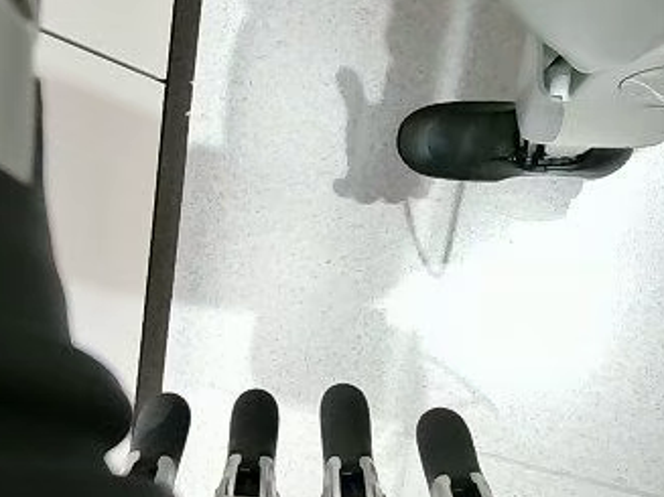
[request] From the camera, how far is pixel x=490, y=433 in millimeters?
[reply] about 594 millimeters
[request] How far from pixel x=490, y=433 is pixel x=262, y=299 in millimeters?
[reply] about 245 millimeters
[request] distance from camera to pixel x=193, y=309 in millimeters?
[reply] about 641 millimeters
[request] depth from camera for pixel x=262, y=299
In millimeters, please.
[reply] about 629 millimeters
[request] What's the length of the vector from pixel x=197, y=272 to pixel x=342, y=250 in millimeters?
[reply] about 150 millimeters
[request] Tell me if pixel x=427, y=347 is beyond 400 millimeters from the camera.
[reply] yes
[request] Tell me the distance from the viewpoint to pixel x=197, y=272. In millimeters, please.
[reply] about 639 millimeters
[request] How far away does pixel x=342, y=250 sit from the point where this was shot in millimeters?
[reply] about 613 millimeters
